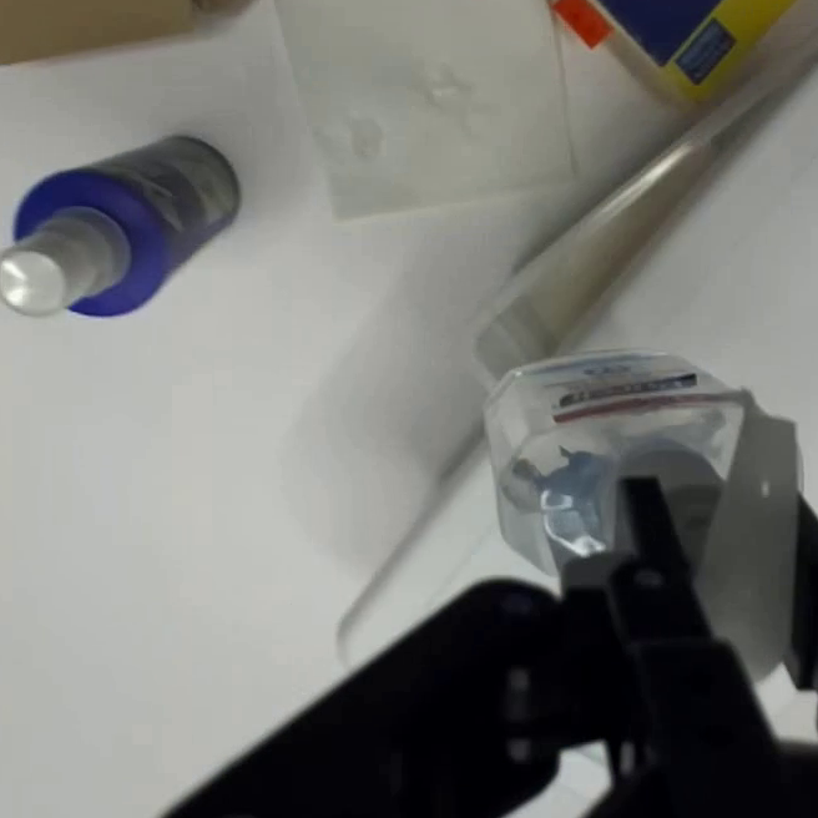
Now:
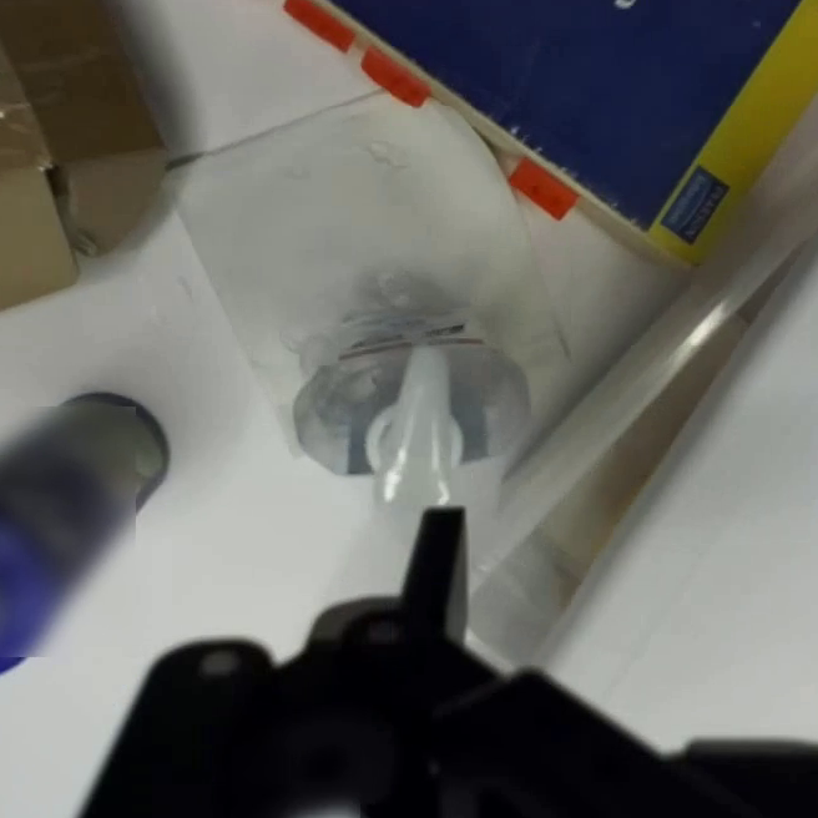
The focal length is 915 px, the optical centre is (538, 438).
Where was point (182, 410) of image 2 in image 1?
[254, 164]
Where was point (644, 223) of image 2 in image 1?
[661, 60]
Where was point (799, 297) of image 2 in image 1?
[771, 125]
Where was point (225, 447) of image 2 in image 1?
[284, 204]
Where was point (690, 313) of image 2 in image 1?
[680, 142]
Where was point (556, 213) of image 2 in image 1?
[590, 42]
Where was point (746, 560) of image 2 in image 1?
[695, 335]
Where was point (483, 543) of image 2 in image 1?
[486, 322]
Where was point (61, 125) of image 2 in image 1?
out of view
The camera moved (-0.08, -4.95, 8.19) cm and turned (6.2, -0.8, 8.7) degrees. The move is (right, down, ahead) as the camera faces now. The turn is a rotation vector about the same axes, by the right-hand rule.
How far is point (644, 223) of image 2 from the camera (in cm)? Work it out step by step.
Match in image 1: (661, 60)
Lens distortion: small
With the camera's turn undone = (661, 60) rotated by (-6.2, 0.8, -8.7) degrees = (620, 156)
Disparity in y = 156 - 223 = -67 px
Pixels from centre = 156 - 438 = -282 px
Depth = (focal length * move down - pixels from centre * move ahead) / disparity = (915 * (-4.95) - (-282) * 8.19) / (-67) = (-4529.25 - (-2309.58)) / (-67) = -2219.67 / (-67) = 33.1 cm
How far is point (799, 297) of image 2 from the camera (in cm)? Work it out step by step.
Match in image 1: (771, 125)
Lens distortion: small
With the camera's turn undone = (771, 125) rotated by (-6.2, 0.8, -8.7) degrees = (736, 200)
Disparity in y = 200 - 297 = -97 px
Pixels from centre = 200 - 438 = -238 px
Depth = (focal length * move down - pixels from centre * move ahead) / disparity = (915 * (-4.95) - (-238) * 8.19) / (-97) = (-4529.25 - (-1949.22)) / (-97) = -2580.03 / (-97) = 26.6 cm
